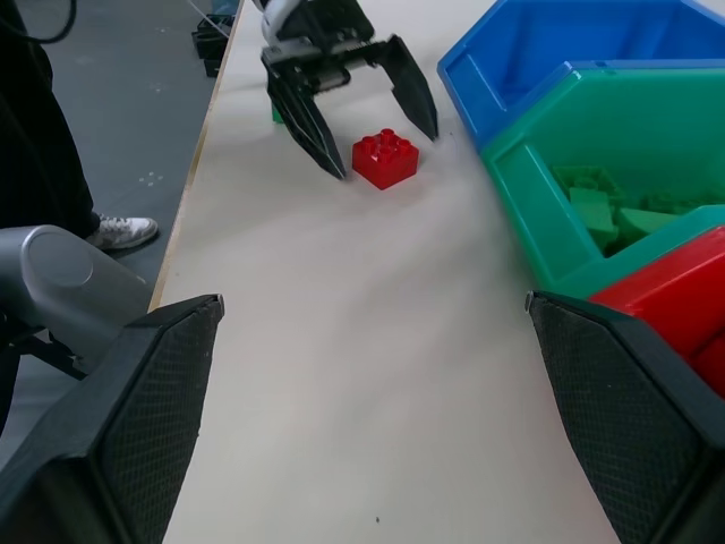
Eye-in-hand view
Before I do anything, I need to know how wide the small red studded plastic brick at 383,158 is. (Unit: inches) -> 1.5in.
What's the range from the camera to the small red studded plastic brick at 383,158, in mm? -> 282mm.
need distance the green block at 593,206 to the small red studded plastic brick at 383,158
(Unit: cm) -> 12.3cm.
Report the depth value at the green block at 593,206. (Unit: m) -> 0.233m.
